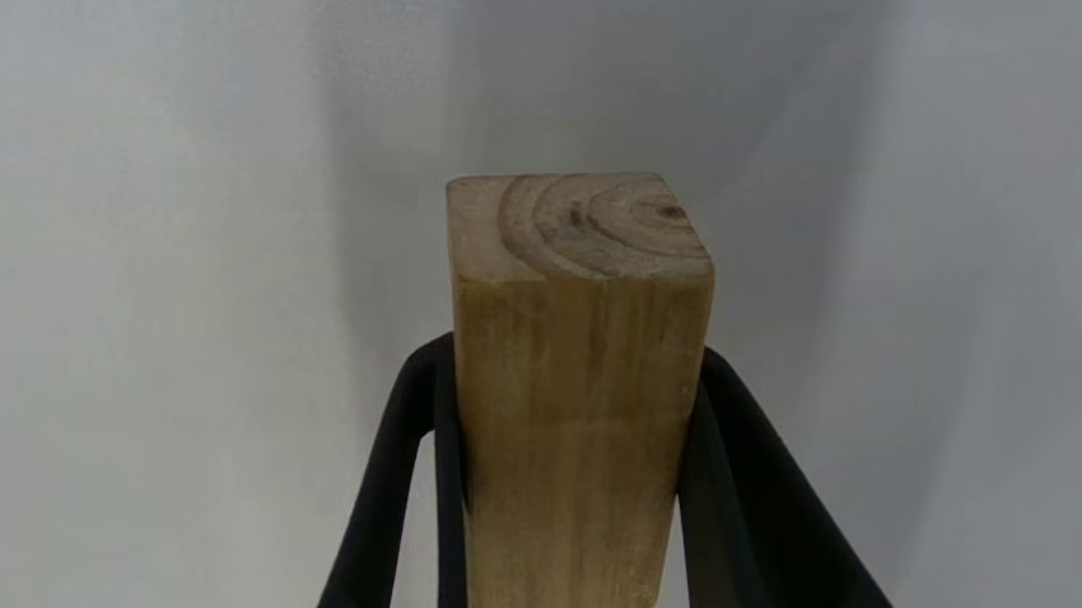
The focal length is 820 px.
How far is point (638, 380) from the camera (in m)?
0.10
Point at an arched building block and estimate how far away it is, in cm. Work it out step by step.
Pixel: (576, 400)
Edge pixels: (459, 401), (697, 388)
Size in pixels = sqrt((697 - 459)^2 + (401 - 388)^2) = 238 px
Actual size: about 2.8 cm
Distance = focal length * actual size / size in pixels = 820 * 2.8 / 238 = 9.6 cm
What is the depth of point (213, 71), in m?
0.12
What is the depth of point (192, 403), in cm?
15.2
